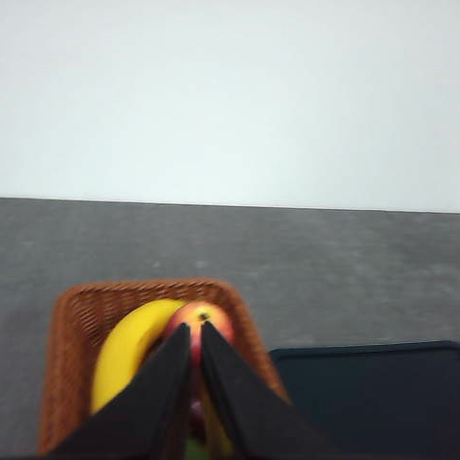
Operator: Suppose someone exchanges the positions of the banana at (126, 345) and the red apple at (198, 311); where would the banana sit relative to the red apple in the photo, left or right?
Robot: Right
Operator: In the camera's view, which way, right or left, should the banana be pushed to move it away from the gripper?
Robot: Left
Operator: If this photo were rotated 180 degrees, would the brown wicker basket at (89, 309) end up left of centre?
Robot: No
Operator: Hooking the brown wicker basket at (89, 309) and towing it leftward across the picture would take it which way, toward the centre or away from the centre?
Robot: Away from the centre
